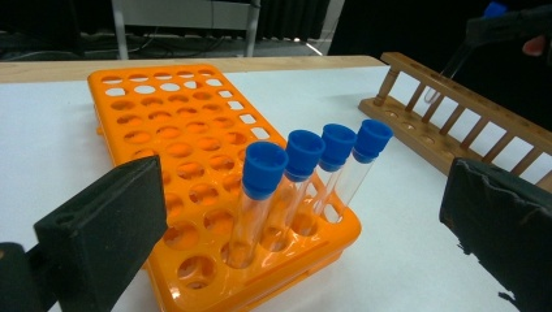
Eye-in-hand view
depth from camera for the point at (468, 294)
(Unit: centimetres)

The camera is 21.6 centimetres from the point at (468, 294).

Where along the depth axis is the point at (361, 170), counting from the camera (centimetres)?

I'd say 15.5 centimetres.

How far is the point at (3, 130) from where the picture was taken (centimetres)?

Close to 24.4 centimetres.

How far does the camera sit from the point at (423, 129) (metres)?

Close to 0.378 metres.

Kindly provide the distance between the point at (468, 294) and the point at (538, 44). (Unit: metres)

Looks like 0.264 metres.

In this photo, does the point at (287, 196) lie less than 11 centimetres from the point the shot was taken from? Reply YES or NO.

NO

